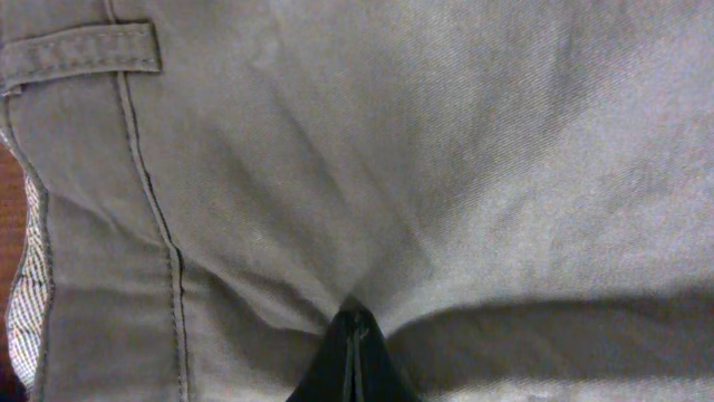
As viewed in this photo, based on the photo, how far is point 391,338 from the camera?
0.105 m

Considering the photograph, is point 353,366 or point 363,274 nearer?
point 353,366

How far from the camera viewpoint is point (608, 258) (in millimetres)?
93

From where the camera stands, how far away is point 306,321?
107 mm

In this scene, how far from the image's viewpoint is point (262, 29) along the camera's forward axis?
9.5cm

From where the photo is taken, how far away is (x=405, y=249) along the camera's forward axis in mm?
100

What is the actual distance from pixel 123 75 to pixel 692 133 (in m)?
0.146

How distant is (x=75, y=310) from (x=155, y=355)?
0.098 feet

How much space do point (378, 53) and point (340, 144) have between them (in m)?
0.025

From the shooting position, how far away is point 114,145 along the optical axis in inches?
4.14

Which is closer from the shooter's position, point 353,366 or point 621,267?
point 353,366

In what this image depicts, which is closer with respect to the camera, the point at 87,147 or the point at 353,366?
the point at 353,366

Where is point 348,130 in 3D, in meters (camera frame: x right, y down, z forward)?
(-0.003, -0.019, 0.097)

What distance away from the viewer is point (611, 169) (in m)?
0.089

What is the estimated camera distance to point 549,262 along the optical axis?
3.75 inches

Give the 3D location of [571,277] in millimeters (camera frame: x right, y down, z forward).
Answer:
(57, 20, 96)

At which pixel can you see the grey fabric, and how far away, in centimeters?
(403,168), 9.7 centimeters
